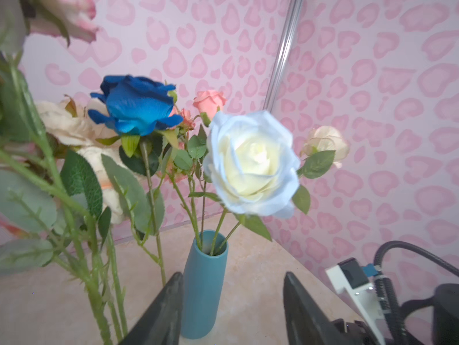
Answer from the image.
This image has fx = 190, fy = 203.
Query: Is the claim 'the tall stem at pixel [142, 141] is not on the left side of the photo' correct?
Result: no
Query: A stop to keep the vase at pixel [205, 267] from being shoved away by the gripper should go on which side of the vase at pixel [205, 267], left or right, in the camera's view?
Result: left
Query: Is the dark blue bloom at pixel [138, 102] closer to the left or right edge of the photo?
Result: left
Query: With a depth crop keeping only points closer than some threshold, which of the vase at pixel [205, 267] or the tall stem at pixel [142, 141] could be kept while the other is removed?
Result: the tall stem
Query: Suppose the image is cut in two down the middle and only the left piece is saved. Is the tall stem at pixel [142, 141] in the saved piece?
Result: yes
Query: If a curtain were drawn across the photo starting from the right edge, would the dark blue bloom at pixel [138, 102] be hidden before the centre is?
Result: no
